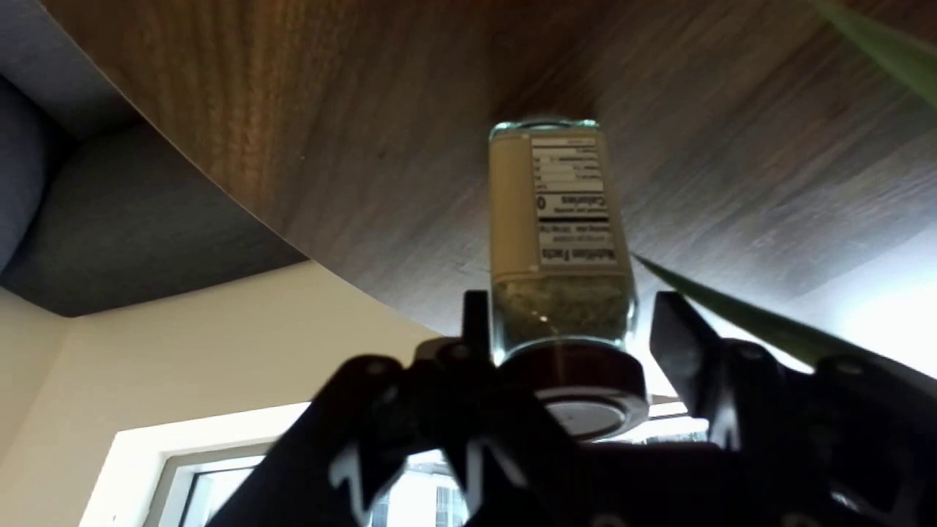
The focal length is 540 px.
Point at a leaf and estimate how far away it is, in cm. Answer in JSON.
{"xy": [905, 55], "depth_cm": 17.2}
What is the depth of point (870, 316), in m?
0.31
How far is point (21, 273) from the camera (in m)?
1.02
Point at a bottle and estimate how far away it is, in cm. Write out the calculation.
Pixel: (564, 306)
Opposite edges: (491, 287), (631, 271)
Size in the image = sqrt((631 - 491)^2 + (287 - 271)^2) = 141 px
True size: about 4.0 cm
Depth = focal length * true size / size in the image = 540 * 4.0 / 141 = 15.3 cm
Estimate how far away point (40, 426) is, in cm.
109.5
